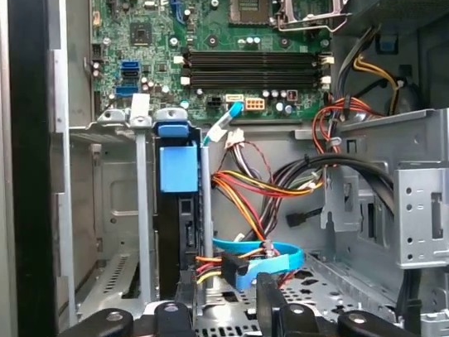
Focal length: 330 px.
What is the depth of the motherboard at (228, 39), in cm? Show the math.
Physical size ≈ 24.2 cm
Endpoints: (92, 39), (330, 39)
Size in pixels = 330 − 92 = 238 px
Depth = focal length × physical size / size in pixels = 330 × 24.2 / 238 = 33.6 cm
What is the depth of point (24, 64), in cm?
16.3
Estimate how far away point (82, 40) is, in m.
0.293
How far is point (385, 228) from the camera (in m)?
0.332
